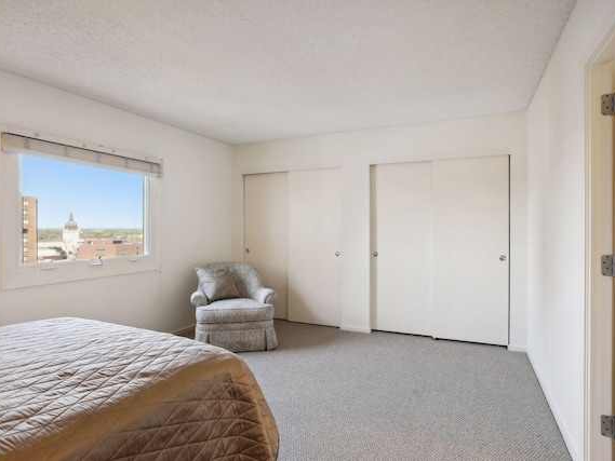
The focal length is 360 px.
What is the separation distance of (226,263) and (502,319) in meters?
3.13

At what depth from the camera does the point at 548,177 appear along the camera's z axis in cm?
258

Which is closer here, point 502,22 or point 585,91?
point 585,91

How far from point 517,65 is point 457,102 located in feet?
2.50

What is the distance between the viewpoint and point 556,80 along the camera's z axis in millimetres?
2346

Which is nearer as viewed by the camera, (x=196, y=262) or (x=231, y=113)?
(x=231, y=113)

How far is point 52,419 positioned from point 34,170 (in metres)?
2.50

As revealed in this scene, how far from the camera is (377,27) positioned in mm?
2095

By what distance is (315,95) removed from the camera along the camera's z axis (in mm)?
3170

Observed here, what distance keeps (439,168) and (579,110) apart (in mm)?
2191

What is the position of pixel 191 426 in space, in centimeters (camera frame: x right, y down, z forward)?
(-44, 75, 137)

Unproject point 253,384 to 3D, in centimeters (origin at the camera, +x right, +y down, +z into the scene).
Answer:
(-26, 73, 171)

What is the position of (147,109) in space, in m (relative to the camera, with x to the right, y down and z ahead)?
(-1.57, -1.19, 3.50)

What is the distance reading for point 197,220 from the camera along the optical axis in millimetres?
4453

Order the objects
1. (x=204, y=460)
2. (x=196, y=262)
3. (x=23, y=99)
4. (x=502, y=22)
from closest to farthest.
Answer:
1. (x=204, y=460)
2. (x=502, y=22)
3. (x=23, y=99)
4. (x=196, y=262)

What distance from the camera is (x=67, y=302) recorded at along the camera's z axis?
3.05 meters

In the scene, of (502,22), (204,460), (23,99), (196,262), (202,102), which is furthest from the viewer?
(196,262)

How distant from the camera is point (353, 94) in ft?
10.4

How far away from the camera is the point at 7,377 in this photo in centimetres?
136

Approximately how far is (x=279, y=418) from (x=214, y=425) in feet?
3.27

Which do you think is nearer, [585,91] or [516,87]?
[585,91]

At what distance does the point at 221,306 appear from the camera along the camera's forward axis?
3.68 meters

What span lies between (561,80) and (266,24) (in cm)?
179
